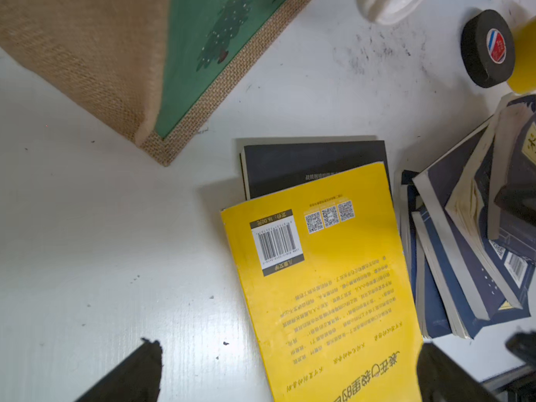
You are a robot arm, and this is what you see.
The TCP must translate sideways to align with the black book near [313, 168], by 0.021 m right.
Counting only the direction the gripper points, the black book near [313, 168] is ahead of the jaw tips by 0.155 m.
To face the black book near [313, 168] head-on, the arm should shift in its camera frame up.
